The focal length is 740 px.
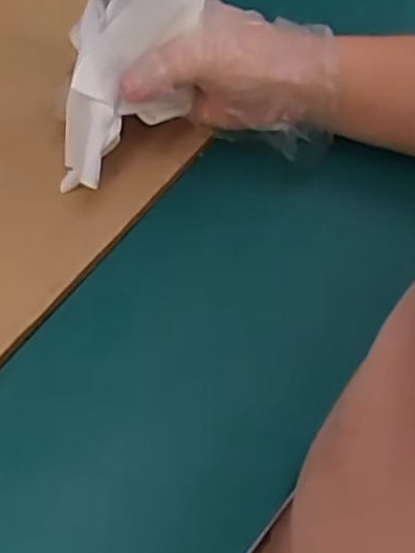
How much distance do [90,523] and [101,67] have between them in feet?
0.811

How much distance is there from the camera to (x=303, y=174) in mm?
478

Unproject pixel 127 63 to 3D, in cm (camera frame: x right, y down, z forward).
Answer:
(-4.3, -11.6, 39.4)

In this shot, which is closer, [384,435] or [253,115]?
[384,435]

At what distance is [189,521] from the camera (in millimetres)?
414

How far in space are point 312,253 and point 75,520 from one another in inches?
8.35

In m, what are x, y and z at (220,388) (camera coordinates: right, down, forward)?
(0.007, 0.066, 0.445)

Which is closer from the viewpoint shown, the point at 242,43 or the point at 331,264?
the point at 242,43

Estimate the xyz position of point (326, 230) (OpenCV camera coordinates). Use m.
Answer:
(0.075, -0.029, 0.474)

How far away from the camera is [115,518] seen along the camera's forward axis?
41.0 centimetres

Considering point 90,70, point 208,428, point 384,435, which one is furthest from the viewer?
point 208,428

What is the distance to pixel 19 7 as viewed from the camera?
48.0 centimetres

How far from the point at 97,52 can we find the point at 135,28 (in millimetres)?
23

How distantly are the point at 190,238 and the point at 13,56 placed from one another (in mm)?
173

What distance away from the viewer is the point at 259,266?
47.0 centimetres

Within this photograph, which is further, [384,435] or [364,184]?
[364,184]

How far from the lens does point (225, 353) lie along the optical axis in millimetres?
453

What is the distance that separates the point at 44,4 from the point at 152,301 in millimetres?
218

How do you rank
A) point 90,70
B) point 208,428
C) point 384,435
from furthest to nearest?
point 208,428 > point 90,70 > point 384,435

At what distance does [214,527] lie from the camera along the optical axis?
413 millimetres

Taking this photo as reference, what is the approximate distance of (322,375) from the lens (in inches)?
17.77

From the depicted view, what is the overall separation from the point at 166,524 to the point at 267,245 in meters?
0.177

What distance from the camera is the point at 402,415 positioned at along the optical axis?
295 mm
